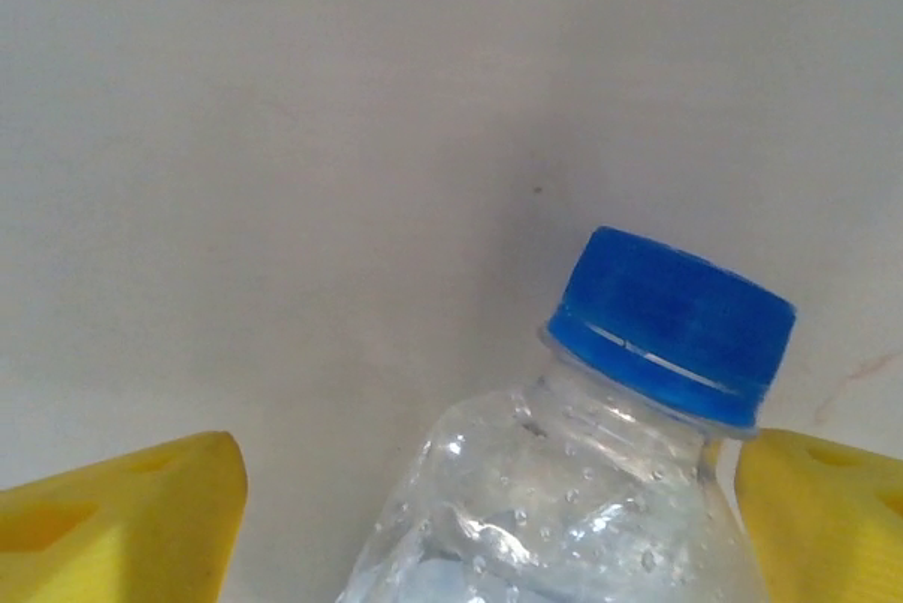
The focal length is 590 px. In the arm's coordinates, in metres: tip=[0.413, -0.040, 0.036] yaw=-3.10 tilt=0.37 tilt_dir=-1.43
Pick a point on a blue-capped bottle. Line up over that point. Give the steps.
Blue-capped bottle: at (562, 490)
Where the gripper would land: (490, 447)
Offset right in the image: about 0.012 m
Offset up in the image: about -0.004 m
Image right, in the arm's axes = (cos(yaw), sin(yaw)) = (cos(-3.10), sin(-3.10)) = (-0.999, -0.042)
Image up, in the arm's axes = (-sin(yaw), cos(yaw)) = (0.042, -0.999)
Move = offset right * image right + offset up * image up = 0.012 * (-0.999, -0.042) + (-0.004) * (0.042, -0.999) = (-0.012, 0.003) m
Target = tip + move = (0.413, -0.040) + (-0.012, 0.003) = (0.401, -0.037) m
Distance to move = sqrt((-0.012)^2 + 0.003^2) = 0.012 m
Lined up before the move (within 0.02 m)? 0.012 < 0.02, so yes
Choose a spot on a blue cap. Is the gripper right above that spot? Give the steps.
Blue cap: at (695, 364)
Where the gripper would land: (490, 447)
Offset right in the image: about 0.031 m
Offset up in the image: about 0.018 m
Image right, in the arm's axes = (cos(yaw), sin(yaw)) = (cos(-3.10), sin(-3.10)) = (-0.999, -0.042)
Image up, in the arm's axes = (-sin(yaw), cos(yaw)) = (0.042, -0.999)
Move = offset right * image right + offset up * image up = 0.031 * (-0.999, -0.042) + 0.018 * (0.042, -0.999) = (-0.030, -0.019) m
Target = tip + move = (0.413, -0.040) + (-0.030, -0.019) = (0.383, -0.059) m
Distance to move = sqrt((-0.030)^2 + (-0.019)^2) = 0.036 m
Lined up (within 0.02 m)? 0.036 >= 0.02, so no
